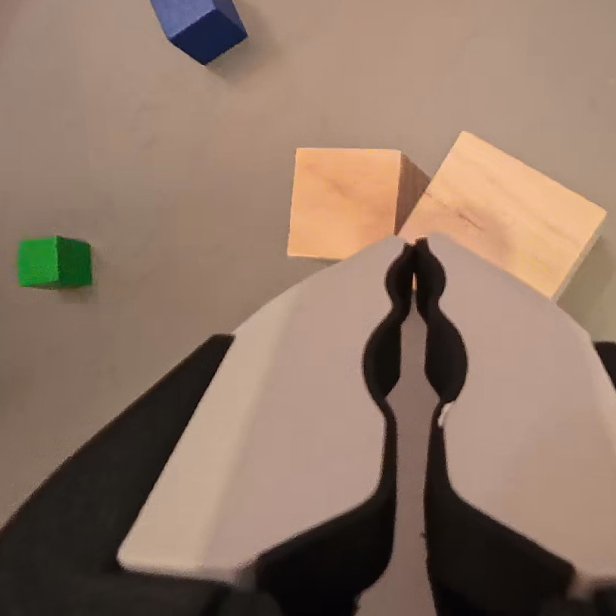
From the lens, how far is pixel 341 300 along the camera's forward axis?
10.5 centimetres

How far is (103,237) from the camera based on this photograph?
30.1 centimetres

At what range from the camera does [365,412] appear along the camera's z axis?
8.2cm

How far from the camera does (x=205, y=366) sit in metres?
0.093

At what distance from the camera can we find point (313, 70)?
0.847ft

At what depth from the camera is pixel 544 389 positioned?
8.2 cm

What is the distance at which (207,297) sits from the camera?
0.277 metres

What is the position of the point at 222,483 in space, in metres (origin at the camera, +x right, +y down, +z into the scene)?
(-0.009, 0.021, 0.076)

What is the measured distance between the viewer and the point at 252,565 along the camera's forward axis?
0.066 m

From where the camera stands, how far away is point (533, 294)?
0.332ft
